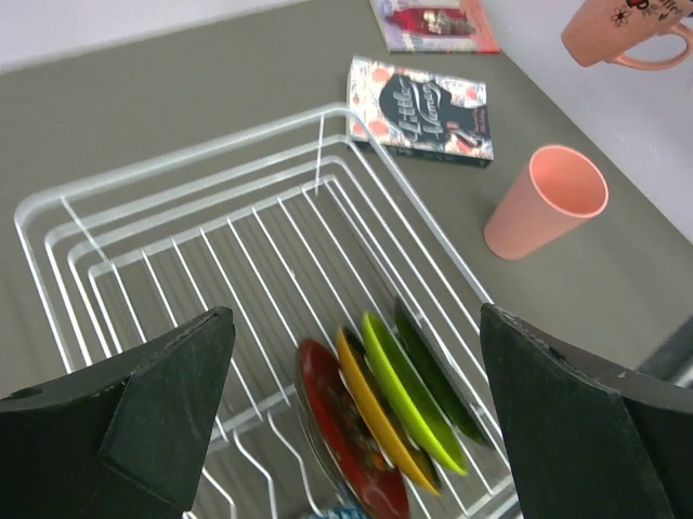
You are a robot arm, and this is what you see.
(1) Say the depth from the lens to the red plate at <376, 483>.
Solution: It's roughly 31.2 cm from the lens.
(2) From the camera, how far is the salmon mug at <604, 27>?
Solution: Looks like 35.7 cm.
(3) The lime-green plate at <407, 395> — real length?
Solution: It's 12.4 cm long.
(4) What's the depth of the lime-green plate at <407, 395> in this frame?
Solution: I'd say 29.3 cm.
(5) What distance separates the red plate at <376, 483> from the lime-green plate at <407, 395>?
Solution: Roughly 7.8 cm in a straight line.
